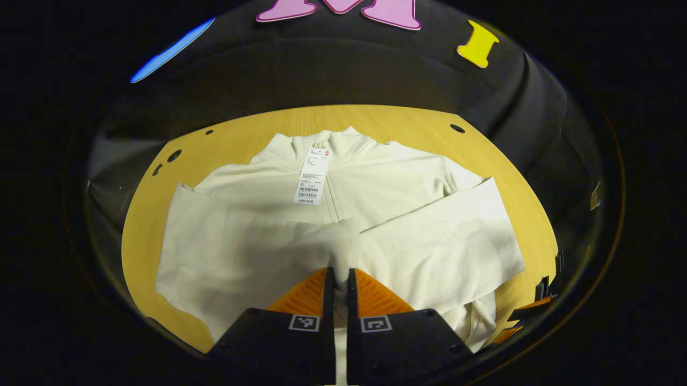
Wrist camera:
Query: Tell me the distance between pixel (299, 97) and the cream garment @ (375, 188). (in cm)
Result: 37 centimeters
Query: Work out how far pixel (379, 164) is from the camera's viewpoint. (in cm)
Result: 26 centimeters
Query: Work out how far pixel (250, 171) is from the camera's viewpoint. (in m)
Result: 0.25 meters
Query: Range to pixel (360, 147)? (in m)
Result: 0.29 meters
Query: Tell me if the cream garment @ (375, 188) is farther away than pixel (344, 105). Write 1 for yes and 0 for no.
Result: 0
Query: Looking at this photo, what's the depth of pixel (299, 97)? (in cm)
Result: 38 centimeters
